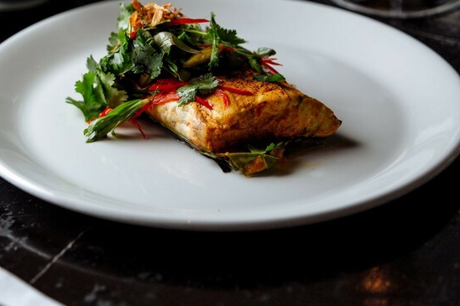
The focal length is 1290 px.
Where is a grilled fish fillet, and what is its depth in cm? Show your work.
Location: (247, 116)
Edges: (154, 119), (332, 112)
Size in the image = √((332 − 154)² + (119 − 112)²) = 178 px
Physical size ≈ 8.7 cm
Distance from the camera = focal length × physical size / size in the image = 1290 × 8.7 / 178 = 63.1 cm
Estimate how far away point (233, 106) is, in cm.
62.6
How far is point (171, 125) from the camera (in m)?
0.646
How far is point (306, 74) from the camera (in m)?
0.702
